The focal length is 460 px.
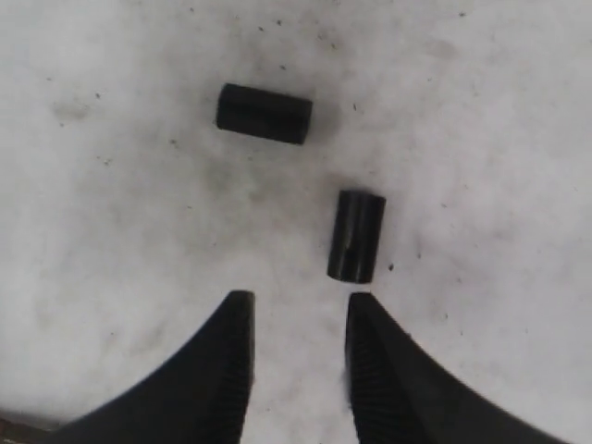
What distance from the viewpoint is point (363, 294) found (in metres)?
0.114

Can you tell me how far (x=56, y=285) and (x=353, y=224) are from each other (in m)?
0.122

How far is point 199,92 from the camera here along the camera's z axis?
0.588ft

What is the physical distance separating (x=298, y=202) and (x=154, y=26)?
0.088 metres

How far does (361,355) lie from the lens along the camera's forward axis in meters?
0.099

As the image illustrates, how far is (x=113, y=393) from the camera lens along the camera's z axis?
0.189m

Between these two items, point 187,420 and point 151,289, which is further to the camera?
point 151,289

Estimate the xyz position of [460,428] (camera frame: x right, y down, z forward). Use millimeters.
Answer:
(22, 31, 62)

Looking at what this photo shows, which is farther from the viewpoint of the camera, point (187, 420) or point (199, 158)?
point (199, 158)

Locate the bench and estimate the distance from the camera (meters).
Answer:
[481,139], 0.179 meters

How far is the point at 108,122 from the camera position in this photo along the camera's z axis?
0.181 meters

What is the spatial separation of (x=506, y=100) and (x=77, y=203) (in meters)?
0.173

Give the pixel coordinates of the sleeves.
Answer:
[356, 236]

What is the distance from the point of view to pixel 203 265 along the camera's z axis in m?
0.184

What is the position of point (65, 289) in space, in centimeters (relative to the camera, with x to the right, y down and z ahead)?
(-9.3, 3.6, 18.6)

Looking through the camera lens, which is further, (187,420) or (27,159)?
(27,159)

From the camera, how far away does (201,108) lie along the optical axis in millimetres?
180

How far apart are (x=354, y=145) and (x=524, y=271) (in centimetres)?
8.4

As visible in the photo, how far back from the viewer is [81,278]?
0.186m
